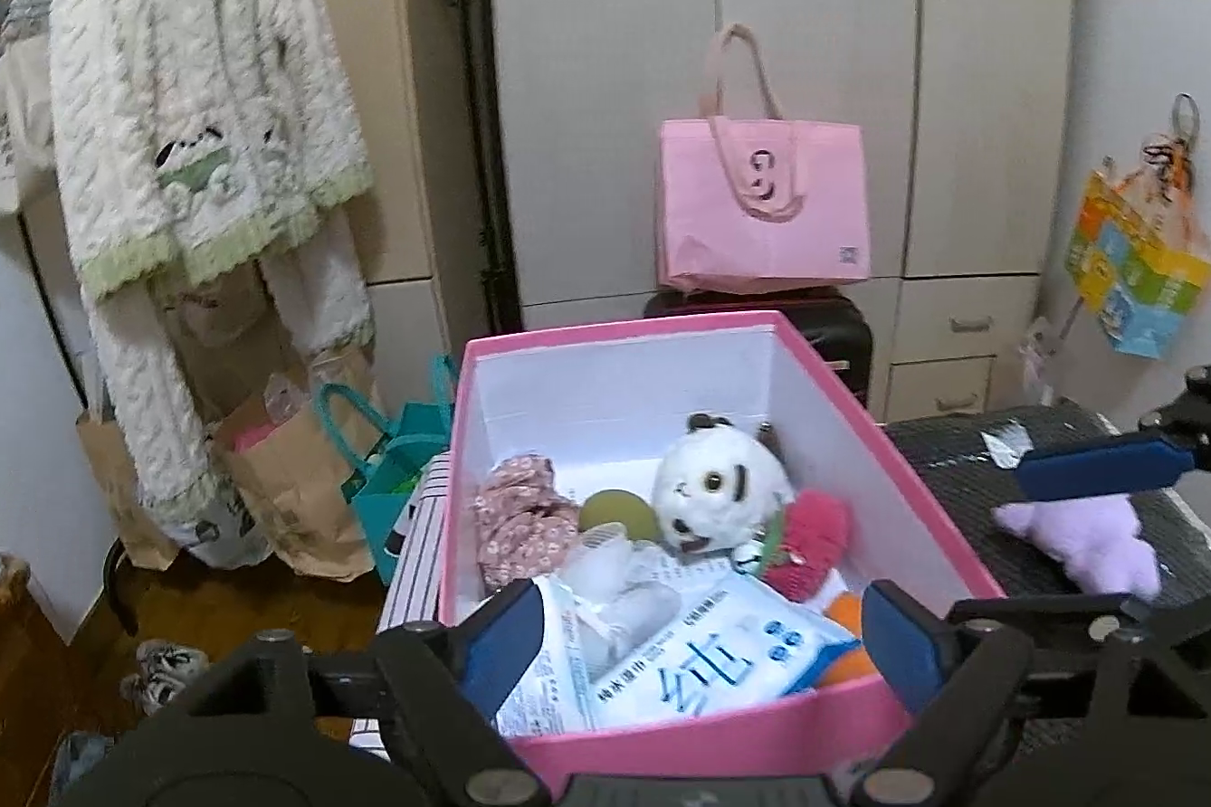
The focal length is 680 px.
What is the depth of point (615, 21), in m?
0.89
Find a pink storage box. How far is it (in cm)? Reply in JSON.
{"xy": [598, 400], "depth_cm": 44.7}
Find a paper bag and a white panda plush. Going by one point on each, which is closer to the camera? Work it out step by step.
Paper bag: at (287, 469), depth ≈ 92.3 cm
White panda plush: at (719, 485), depth ≈ 37.1 cm
Comparison: 37.1 < 92.3
Closer to the camera: white panda plush
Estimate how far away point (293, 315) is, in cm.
103.1
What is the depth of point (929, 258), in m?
1.21
